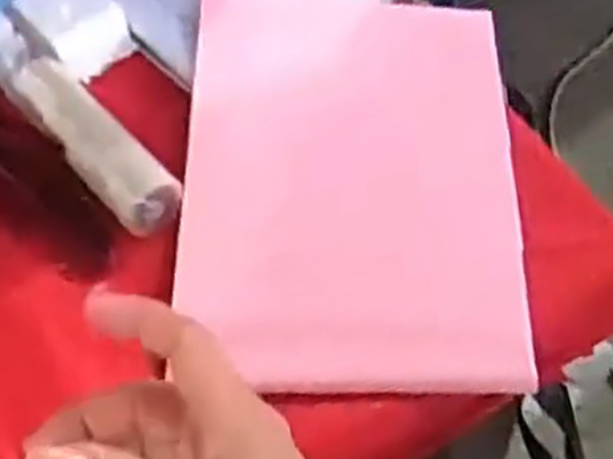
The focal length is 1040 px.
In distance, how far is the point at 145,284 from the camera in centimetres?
54.8

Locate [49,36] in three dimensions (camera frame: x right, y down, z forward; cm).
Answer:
(-15.1, -11.3, 60.9)

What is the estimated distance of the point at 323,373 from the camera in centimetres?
52.1

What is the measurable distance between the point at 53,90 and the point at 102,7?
7.3 cm

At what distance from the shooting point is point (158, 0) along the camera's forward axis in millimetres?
634

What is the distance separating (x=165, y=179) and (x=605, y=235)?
0.761ft

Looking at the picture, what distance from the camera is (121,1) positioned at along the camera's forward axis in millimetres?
635

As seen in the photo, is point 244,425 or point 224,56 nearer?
point 244,425

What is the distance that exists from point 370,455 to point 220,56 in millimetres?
243

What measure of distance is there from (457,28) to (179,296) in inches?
9.13

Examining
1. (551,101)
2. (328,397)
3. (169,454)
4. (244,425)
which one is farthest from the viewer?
(551,101)

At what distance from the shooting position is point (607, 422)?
3.203 feet

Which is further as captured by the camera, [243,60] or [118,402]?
[243,60]

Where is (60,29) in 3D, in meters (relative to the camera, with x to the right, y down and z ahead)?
(-0.145, -0.117, 0.611)

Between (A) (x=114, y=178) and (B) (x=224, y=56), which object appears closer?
(A) (x=114, y=178)

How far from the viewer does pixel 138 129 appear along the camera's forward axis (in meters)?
0.598

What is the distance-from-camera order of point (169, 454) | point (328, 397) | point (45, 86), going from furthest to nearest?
1. point (45, 86)
2. point (328, 397)
3. point (169, 454)

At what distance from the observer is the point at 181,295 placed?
1.754ft

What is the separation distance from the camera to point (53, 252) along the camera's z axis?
55.5 cm

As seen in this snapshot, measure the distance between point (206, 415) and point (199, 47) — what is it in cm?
31.4

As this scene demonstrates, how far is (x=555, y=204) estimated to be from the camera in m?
0.558

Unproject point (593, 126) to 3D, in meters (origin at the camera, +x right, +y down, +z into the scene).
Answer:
(0.328, -0.118, 1.199)

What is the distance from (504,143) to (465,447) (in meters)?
0.353
